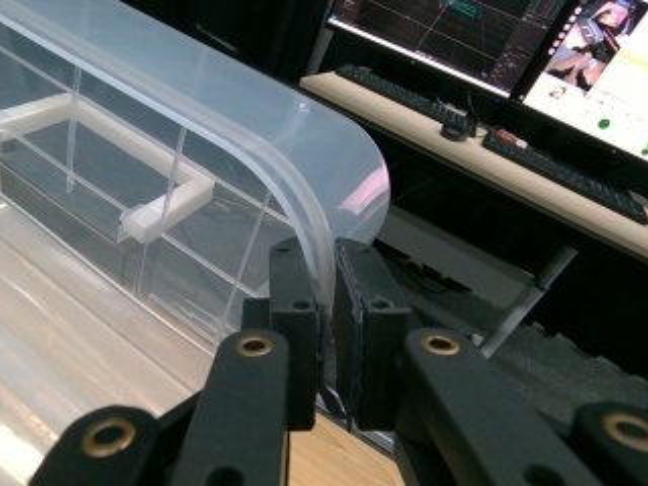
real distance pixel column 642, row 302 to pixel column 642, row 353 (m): 0.25
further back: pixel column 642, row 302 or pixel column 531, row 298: pixel column 642, row 302
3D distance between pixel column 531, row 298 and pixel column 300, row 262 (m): 1.58
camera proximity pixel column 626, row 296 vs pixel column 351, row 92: pixel column 351, row 92
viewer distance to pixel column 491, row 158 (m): 1.14
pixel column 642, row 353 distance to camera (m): 1.95
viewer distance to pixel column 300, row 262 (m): 0.10
